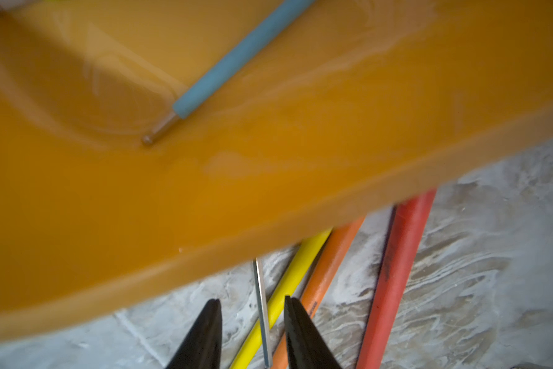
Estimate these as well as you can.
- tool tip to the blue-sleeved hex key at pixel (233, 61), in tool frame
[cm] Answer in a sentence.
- Move the gripper 0.8 cm left, 9.3 cm up and 2.6 cm forward.
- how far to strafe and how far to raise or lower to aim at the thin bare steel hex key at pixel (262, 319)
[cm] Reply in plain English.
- Needs 0.5 cm right and 3.1 cm down to point at the thin bare steel hex key at pixel (262, 319).
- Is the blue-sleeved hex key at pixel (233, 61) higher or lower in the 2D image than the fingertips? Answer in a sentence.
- The blue-sleeved hex key at pixel (233, 61) is higher in the 2D image.
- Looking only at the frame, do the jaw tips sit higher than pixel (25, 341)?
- Yes.
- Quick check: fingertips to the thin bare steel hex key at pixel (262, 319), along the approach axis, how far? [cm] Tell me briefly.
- Approx. 1.5 cm.
